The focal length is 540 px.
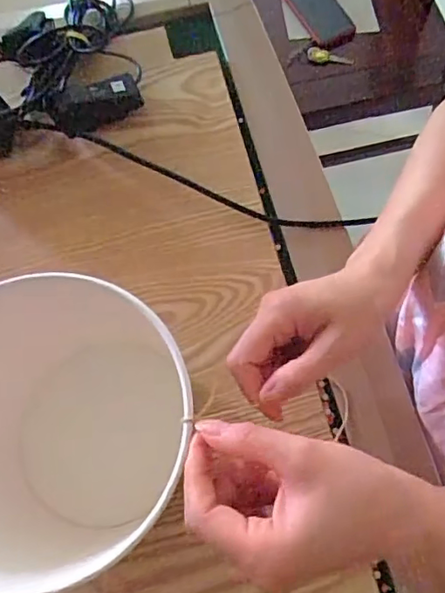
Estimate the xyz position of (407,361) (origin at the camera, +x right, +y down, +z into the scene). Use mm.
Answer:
(161, 56, 462)

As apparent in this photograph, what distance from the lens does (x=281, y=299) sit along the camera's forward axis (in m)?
0.323

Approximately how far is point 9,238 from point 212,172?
18.5cm

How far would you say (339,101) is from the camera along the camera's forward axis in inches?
36.78

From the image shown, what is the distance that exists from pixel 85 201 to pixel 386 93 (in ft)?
2.190

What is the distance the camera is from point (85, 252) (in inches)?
18.97

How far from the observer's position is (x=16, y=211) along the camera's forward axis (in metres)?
0.500

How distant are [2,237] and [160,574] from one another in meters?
0.300

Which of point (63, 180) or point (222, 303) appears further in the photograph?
point (63, 180)

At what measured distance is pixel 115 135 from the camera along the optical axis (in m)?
0.498

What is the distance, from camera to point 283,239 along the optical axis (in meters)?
0.470

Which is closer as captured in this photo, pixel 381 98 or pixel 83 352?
pixel 83 352

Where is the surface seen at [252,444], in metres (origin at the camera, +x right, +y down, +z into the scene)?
(0.016, 0.072, 0.272)

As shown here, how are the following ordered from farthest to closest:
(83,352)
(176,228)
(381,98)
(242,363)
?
(381,98)
(176,228)
(83,352)
(242,363)

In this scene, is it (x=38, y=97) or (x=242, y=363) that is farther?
(x=38, y=97)

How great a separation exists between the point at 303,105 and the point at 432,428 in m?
0.670

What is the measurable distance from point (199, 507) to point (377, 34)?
35.41 inches

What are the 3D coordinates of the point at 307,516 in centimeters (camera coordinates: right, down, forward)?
(4.0, 10.1, 25.7)

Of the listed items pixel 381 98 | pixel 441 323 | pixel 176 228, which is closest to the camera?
pixel 441 323

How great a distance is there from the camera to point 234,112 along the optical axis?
0.495 m

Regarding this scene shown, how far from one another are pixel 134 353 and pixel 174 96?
0.799ft

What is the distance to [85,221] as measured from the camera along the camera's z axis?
0.491 meters

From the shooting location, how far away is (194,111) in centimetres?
50.3
